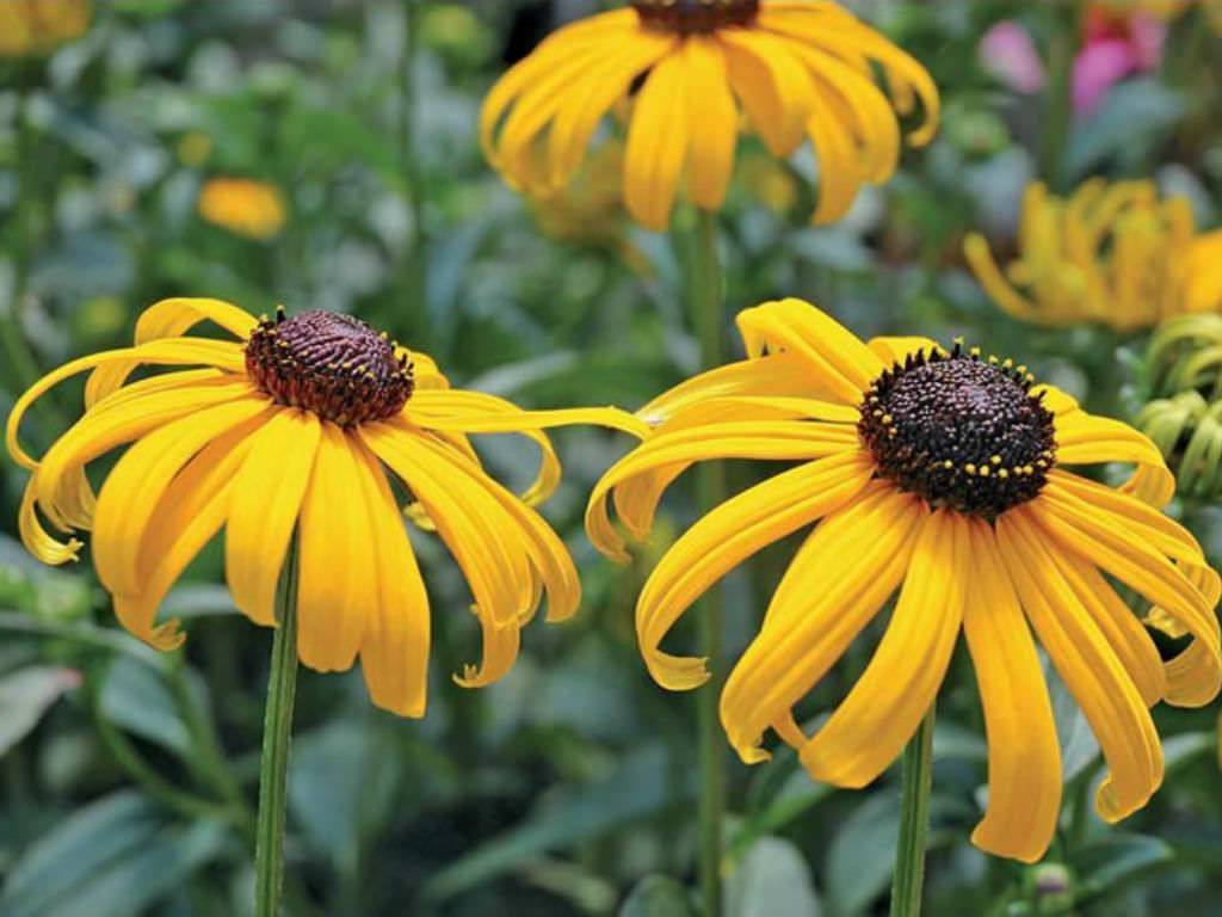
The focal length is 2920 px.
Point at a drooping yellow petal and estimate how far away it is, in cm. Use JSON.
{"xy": [1010, 712], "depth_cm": 30.4}
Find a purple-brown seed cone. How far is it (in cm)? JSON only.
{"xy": [328, 367], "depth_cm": 33.3}
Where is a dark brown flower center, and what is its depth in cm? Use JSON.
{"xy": [961, 430], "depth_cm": 32.8}
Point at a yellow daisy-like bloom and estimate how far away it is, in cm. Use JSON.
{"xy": [304, 480], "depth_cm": 31.8}
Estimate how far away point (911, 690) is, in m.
0.304
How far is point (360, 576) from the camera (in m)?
0.313
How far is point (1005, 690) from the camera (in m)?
0.306
